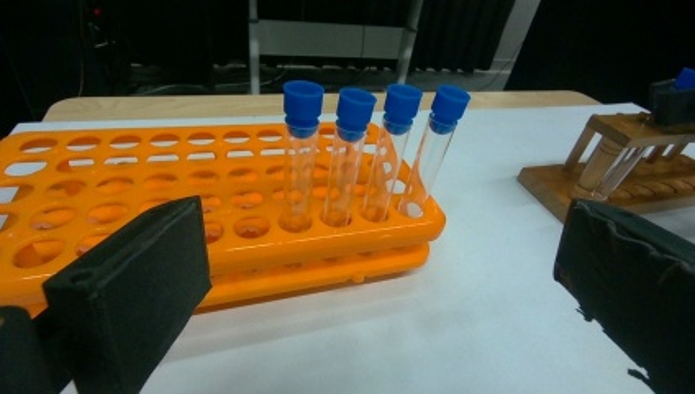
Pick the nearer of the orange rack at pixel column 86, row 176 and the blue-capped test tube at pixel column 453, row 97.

The blue-capped test tube

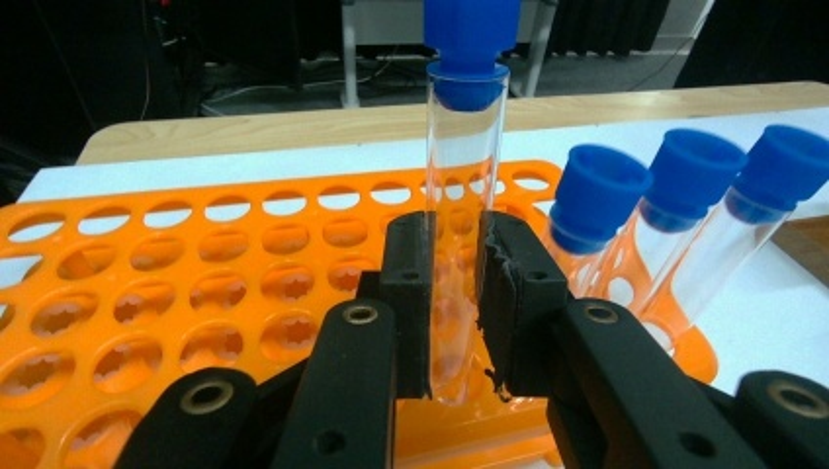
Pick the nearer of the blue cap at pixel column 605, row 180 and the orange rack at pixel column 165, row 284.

The blue cap

